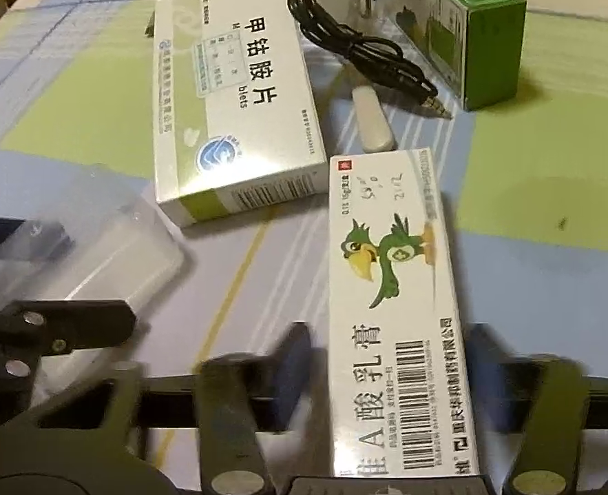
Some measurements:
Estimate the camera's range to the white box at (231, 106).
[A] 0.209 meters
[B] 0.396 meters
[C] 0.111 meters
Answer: [A] 0.209 meters
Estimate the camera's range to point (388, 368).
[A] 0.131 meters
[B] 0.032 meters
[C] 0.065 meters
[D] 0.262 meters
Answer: [A] 0.131 meters
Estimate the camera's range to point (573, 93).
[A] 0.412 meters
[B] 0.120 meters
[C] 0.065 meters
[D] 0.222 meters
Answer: [D] 0.222 meters
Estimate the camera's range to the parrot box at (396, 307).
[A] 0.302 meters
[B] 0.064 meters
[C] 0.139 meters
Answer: [C] 0.139 meters
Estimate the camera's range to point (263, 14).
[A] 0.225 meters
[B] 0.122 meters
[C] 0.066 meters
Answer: [A] 0.225 meters
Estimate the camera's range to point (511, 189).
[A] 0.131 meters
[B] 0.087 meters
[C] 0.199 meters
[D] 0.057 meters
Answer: [C] 0.199 meters
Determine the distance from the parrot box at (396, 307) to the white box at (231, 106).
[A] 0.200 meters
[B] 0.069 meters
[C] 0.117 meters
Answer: [C] 0.117 meters
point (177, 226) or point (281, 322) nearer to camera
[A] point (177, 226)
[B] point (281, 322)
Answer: [B] point (281, 322)
